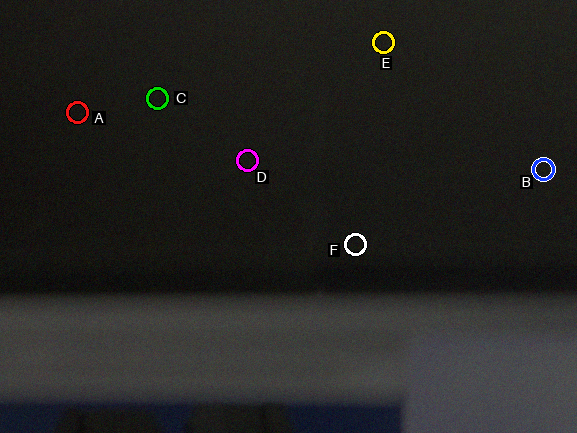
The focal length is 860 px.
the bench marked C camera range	496 millimeters.
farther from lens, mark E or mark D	Mark E.
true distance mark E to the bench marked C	144 millimeters.
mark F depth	377 millimeters.
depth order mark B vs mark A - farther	Mark A.
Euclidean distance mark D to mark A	120 millimeters.
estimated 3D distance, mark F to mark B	99 millimeters.
